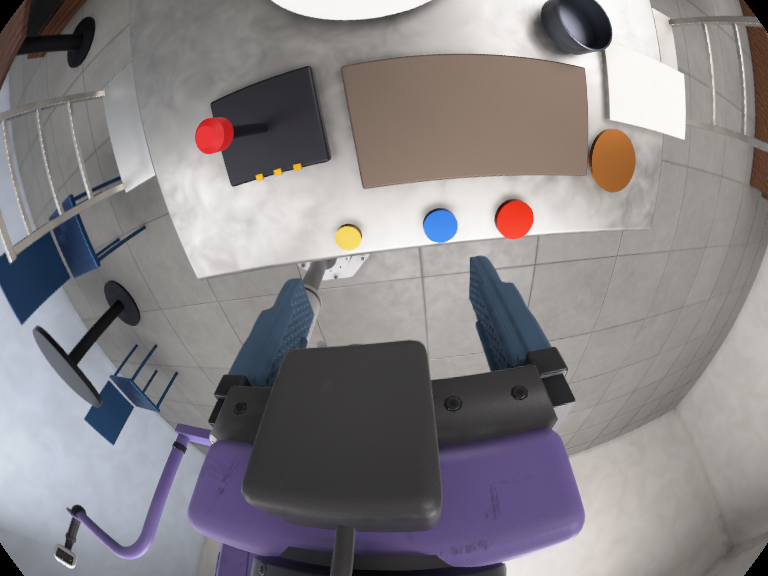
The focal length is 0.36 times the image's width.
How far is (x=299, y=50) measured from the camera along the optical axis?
0.871ft

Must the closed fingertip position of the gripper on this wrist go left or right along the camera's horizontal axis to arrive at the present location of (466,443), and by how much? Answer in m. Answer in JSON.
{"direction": "right", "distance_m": 0.017}

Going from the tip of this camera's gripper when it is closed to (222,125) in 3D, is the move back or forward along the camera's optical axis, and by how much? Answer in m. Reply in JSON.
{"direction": "forward", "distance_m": 0.036}

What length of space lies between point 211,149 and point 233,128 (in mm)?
45

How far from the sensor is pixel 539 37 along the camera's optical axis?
0.766 feet

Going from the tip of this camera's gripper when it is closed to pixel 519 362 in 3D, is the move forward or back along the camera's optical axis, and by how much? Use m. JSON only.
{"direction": "back", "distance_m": 0.074}

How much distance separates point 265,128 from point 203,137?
12.8 centimetres

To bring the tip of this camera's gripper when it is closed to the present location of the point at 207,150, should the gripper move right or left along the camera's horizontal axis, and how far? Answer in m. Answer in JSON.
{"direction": "left", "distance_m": 0.167}

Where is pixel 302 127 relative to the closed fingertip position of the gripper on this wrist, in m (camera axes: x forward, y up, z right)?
(0.154, 0.210, -0.108)

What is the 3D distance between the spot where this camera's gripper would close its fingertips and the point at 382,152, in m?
0.259

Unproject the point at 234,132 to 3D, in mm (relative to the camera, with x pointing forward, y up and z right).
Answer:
(230, 163, -156)

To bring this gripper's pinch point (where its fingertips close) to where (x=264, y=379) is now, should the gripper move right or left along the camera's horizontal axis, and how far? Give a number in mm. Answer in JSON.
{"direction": "left", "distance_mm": 48}

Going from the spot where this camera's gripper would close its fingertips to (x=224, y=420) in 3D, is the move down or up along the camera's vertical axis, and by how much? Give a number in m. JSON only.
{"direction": "down", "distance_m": 0.039}

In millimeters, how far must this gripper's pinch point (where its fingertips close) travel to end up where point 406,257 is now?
1145

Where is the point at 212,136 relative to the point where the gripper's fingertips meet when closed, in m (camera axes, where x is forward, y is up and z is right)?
(0.034, 0.137, -0.157)

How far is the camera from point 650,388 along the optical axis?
2.114 m

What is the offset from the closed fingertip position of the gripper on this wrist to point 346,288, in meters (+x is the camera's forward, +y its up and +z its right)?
(1.236, -0.003, -0.191)

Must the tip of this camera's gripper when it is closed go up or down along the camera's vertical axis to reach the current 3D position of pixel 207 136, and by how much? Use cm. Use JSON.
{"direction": "up", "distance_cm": 13.8}

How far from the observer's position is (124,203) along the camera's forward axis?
109.3 cm

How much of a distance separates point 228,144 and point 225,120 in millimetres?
25
